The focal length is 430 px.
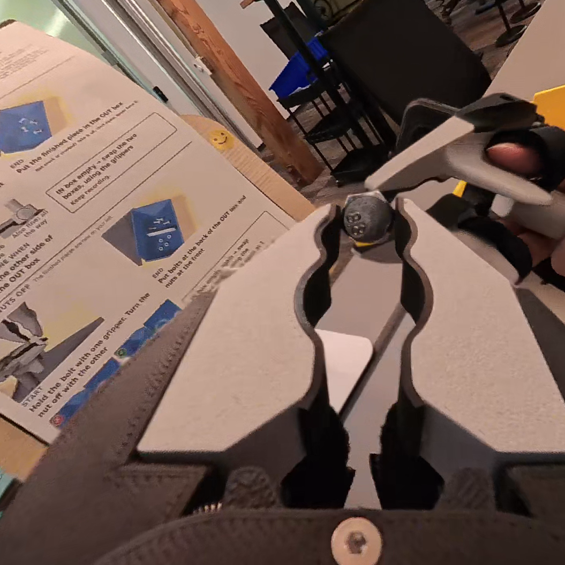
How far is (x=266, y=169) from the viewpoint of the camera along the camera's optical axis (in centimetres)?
48.7

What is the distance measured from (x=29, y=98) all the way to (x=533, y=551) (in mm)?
518

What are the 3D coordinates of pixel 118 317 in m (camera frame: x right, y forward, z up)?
(-0.133, 0.416, -0.026)

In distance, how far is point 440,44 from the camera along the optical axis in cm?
108.4

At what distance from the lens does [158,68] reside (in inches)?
158.54

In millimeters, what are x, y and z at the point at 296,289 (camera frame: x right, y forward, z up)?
(5, 97, -1)

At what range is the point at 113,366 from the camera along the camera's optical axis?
40.9 centimetres

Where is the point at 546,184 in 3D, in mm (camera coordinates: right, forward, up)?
(118, 169, 44)

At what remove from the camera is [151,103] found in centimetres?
45.8

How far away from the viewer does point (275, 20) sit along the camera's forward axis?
3.364m

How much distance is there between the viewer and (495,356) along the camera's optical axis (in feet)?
0.242

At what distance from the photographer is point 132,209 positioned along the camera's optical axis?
0.434m

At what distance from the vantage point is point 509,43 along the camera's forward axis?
2748 millimetres
